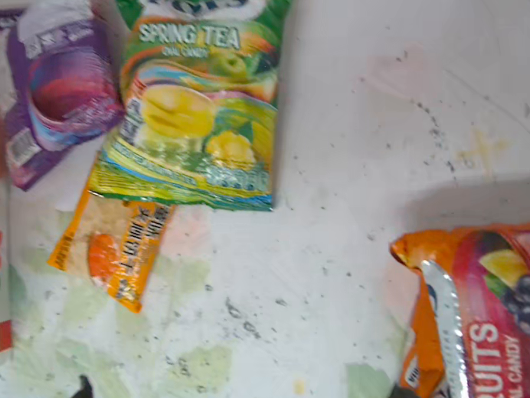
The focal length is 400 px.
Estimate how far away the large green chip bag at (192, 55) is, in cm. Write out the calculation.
Actual span ≈ 10.7 cm
Opposite edges: (125, 47), (278, 66)
Apparent span = √((278 - 125)² + (66 - 47)²) = 154 px
Distance from the camera = focal length × actual span / apparent span = 400 × 10.7 / 154 = 27.8 cm
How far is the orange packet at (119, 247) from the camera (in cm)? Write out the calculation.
Actual span ≈ 6.8 cm
Opposite edges: (66, 230), (154, 259)
Apparent span = √((154 - 66)² + (259 - 230)²) = 93 px
Distance from the camera = focal length × actual span / apparent span = 400 × 6.8 / 93 = 29.2 cm
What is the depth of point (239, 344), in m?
0.264
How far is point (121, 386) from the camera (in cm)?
28.6
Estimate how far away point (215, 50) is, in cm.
25.0
